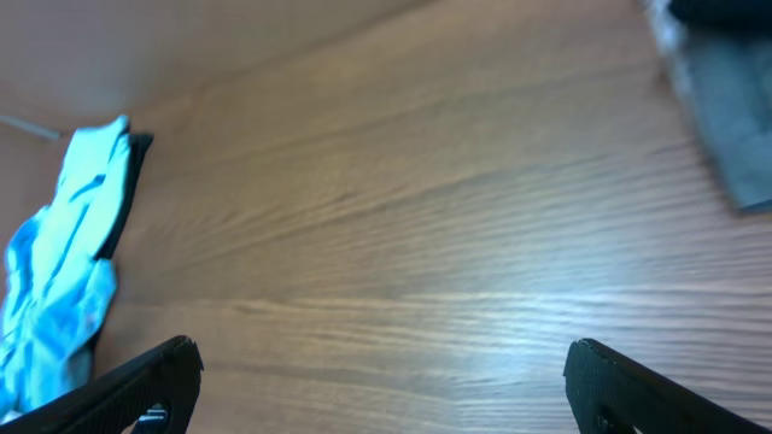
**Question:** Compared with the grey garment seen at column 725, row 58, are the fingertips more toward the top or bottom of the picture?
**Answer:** The fingertips are nearer the bottom of the picture than the grey garment seen at column 725, row 58.

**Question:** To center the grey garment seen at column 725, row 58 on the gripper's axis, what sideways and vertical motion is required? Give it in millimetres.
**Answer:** You'd move 248 mm right and 58 mm up.

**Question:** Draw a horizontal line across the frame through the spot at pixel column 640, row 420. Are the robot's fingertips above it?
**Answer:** Yes.

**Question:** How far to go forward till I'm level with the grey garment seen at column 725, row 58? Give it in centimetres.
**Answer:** 23.4 cm forward.

